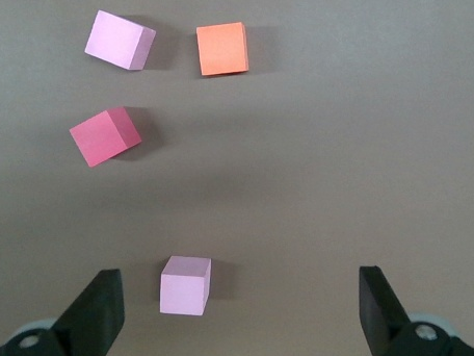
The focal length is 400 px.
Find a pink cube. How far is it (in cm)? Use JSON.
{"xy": [119, 42], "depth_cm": 52.3}
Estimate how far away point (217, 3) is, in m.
0.57
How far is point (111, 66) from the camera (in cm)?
58.7
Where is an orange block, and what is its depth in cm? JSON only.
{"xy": [222, 44], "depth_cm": 51.9}
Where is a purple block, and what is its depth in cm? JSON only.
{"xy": [186, 275], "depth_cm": 57.1}
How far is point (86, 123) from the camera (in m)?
0.54
